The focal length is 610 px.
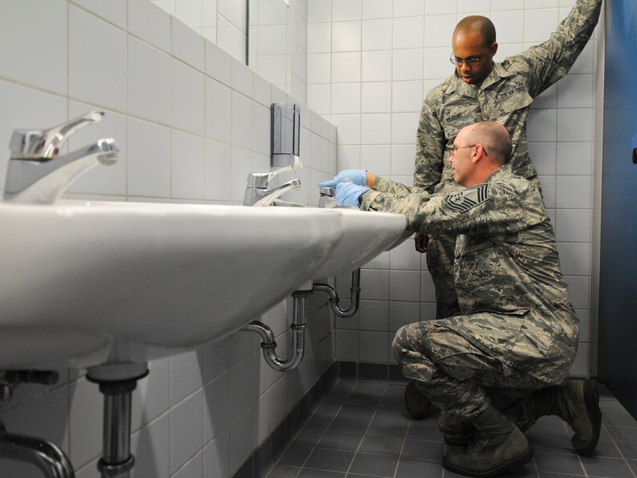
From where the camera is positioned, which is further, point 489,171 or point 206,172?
point 489,171

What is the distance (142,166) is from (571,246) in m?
2.14

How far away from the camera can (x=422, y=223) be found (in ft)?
6.08

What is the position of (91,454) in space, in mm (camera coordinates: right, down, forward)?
(-387, 367, 1040)

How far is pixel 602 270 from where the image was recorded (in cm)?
257

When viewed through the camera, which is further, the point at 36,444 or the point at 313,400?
the point at 313,400

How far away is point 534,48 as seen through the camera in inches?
101

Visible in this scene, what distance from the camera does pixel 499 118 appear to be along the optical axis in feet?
8.17

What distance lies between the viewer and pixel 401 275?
2893mm

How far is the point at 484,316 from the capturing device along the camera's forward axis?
187 centimetres

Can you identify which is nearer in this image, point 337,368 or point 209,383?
point 209,383

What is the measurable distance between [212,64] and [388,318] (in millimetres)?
1756

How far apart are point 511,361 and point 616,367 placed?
82cm

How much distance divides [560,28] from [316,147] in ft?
3.74

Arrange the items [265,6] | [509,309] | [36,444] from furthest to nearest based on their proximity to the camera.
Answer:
[265,6] > [509,309] > [36,444]

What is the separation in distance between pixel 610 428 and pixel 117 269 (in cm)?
227

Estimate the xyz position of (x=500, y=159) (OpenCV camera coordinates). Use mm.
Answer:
(598, -262, 1993)

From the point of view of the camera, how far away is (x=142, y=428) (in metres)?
1.20

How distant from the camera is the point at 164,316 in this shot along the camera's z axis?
54 cm

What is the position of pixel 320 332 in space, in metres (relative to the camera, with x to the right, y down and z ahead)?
(0.01, 0.42, 2.71)

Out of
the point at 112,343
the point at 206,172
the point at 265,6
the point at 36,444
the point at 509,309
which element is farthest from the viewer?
the point at 265,6

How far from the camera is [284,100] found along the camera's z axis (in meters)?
2.06

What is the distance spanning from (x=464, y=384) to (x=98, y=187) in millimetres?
1253
